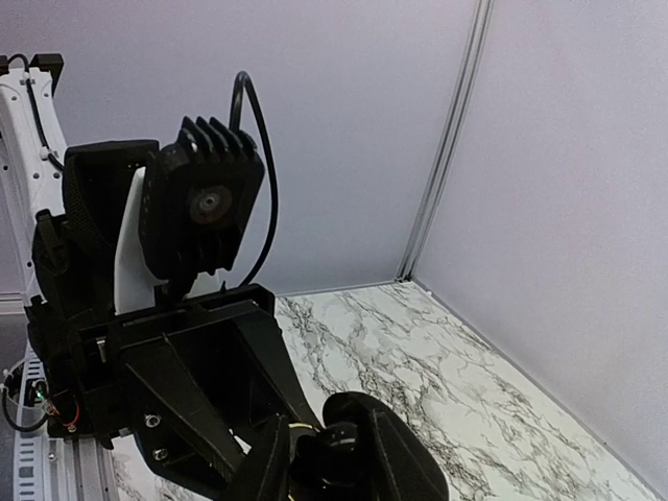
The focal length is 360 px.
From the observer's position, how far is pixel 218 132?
0.344ft

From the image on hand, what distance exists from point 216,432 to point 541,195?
2.341 feet

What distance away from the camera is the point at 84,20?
36.5cm

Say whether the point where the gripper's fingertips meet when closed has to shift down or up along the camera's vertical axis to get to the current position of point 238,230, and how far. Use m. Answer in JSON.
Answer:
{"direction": "up", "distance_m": 0.058}

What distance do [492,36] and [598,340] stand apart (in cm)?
69.0

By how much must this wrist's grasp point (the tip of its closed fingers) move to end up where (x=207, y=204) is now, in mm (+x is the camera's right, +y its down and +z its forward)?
(-39, -66, 17)

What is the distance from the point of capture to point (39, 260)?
211mm

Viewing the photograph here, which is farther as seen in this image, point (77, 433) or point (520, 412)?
point (520, 412)

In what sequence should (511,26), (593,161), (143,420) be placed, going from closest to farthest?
(143,420)
(593,161)
(511,26)

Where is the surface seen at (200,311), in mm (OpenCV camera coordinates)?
(-54, 27, 148)

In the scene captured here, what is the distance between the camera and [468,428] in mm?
475

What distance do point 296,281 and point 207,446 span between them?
69.8cm

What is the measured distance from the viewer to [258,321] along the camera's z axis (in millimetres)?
150

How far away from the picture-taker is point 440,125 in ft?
2.628

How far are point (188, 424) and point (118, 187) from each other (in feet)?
0.441

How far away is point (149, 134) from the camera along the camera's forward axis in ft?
1.655

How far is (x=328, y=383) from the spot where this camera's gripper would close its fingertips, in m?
0.451

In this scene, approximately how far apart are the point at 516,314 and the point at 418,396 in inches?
12.08

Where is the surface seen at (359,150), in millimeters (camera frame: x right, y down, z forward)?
(71, -200, 720)

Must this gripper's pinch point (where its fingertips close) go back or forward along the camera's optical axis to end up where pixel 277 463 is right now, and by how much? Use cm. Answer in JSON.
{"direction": "back", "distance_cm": 2.1}

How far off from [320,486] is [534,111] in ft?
2.507

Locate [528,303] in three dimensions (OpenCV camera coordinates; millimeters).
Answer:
(414, 112, 648)

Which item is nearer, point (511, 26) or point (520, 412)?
point (520, 412)

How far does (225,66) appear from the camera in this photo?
513 millimetres

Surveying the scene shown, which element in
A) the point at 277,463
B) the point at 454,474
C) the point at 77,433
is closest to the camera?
the point at 277,463

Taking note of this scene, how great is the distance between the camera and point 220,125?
4.27 inches

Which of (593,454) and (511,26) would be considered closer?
(593,454)
